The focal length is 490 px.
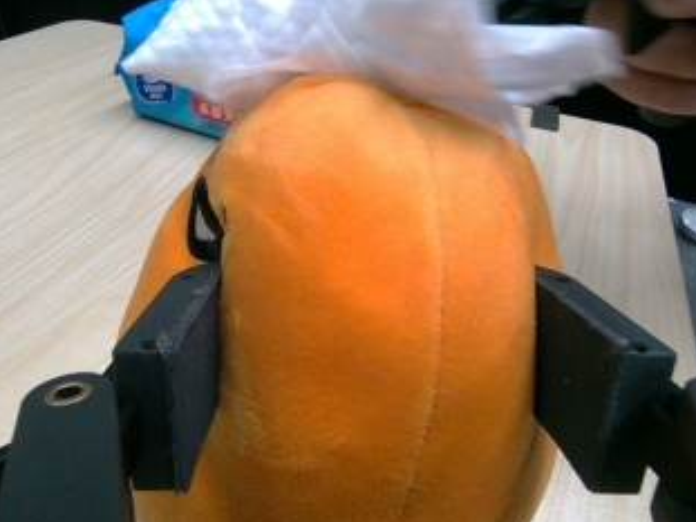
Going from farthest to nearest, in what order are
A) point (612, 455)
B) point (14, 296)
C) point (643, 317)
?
point (643, 317) > point (14, 296) > point (612, 455)

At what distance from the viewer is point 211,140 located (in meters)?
0.336

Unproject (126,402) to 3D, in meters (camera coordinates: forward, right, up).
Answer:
(0.064, -0.030, -0.019)

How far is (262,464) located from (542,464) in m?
0.054

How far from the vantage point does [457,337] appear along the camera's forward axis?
78 millimetres

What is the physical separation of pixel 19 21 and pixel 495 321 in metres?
1.610

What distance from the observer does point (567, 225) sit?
29.1 centimetres

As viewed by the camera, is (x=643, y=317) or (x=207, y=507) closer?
(x=207, y=507)

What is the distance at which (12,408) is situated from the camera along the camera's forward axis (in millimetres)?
172

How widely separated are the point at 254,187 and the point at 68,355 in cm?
15.6

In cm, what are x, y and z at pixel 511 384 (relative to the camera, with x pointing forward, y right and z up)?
(8.1, 2.7, -2.0)

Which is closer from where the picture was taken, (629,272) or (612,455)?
(612,455)

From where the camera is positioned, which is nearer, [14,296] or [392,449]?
[392,449]

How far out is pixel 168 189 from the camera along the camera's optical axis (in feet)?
0.943

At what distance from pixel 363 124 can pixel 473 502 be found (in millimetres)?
65

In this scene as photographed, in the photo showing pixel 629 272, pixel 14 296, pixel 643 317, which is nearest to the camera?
pixel 14 296

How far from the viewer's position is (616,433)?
0.231ft

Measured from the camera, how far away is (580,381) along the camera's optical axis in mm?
77

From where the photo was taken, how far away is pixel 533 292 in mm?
88

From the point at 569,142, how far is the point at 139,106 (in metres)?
0.320

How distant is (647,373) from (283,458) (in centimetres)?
5.5

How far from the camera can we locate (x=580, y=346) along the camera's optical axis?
78mm

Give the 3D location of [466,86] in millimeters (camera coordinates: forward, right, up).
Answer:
(87, 21, 31)
